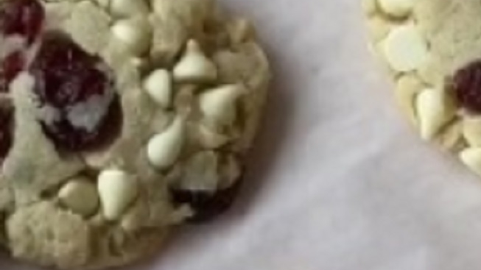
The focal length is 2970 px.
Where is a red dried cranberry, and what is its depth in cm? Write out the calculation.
Pixel: (74, 96)
Edge pixels: (48, 34), (96, 148)
Apparent size = √((96 - 48)² + (148 - 34)²) = 124 px
Actual size ≈ 1.9 cm
Depth = focal length · actual size / apparent size = 2970 · 1.9 / 124 = 45.5 cm
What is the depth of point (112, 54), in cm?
47.2
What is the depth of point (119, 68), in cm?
47.1
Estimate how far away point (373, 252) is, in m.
0.475
